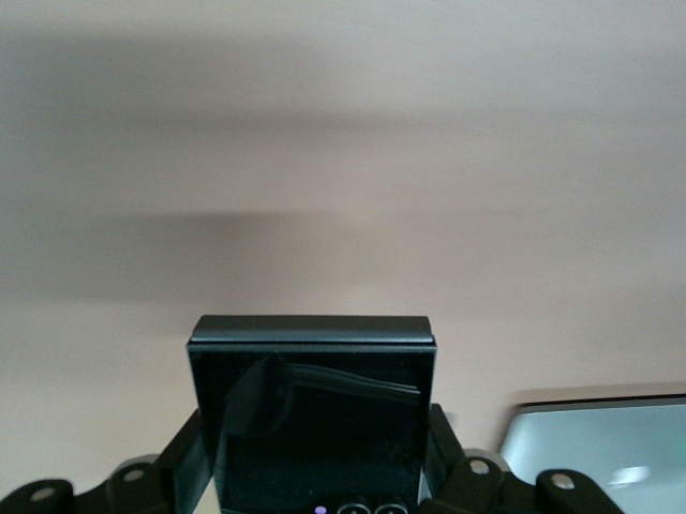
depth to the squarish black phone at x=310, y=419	13 centimetres
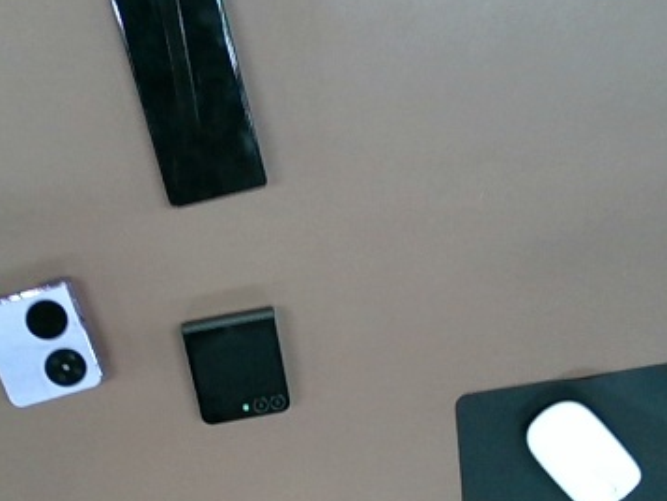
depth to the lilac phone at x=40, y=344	51 centimetres
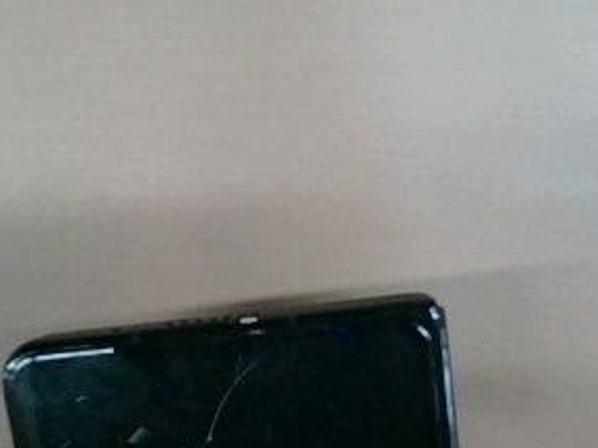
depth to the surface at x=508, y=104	16 centimetres
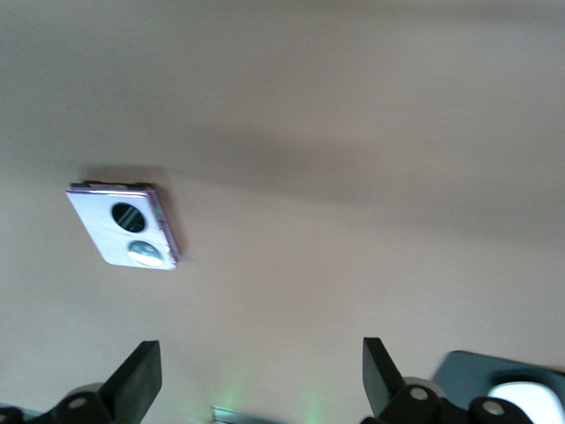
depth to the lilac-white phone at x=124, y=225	28 centimetres
